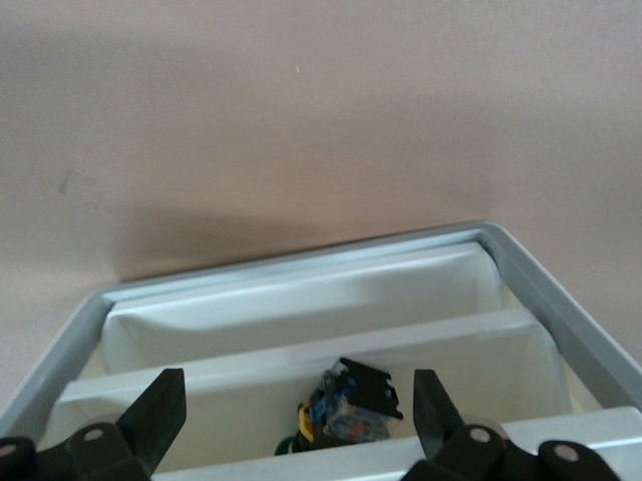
For the point at (386, 444) versus the point at (600, 196), the deeper object is the point at (600, 196).
Checking the point at (555, 228) against the point at (590, 85), the one with less depth is the point at (590, 85).
The point at (509, 403) appears at a camera distance of 224 millimeters.
The photo places the point at (487, 168) at a depth of 244 millimeters.
The scene depth at the point at (581, 399) is 172 millimeters.
